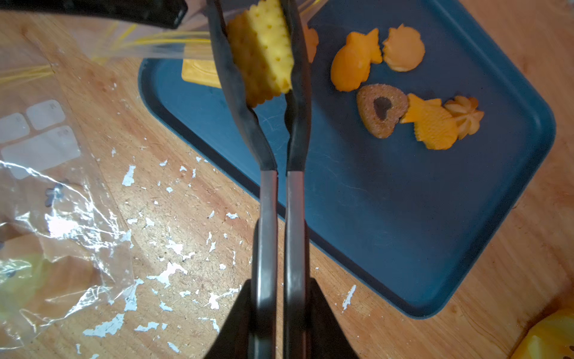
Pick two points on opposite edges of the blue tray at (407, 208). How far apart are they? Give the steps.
Real size ≈ 27.7 cm
Edges: (319, 247), (475, 22)
Size in the image = √((475 - 319)² + (247 - 22)²) = 274 px
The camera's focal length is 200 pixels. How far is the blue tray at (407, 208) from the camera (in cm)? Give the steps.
Depth = focal length × real size / size in the image = 200 × 27.7 / 274 = 20.2 cm
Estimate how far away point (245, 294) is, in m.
0.082
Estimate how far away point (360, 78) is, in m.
0.190
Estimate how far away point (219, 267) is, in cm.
20.5
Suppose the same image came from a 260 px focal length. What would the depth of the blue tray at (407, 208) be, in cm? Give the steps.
Depth = focal length × real size / size in the image = 260 × 27.7 / 274 = 26.3 cm
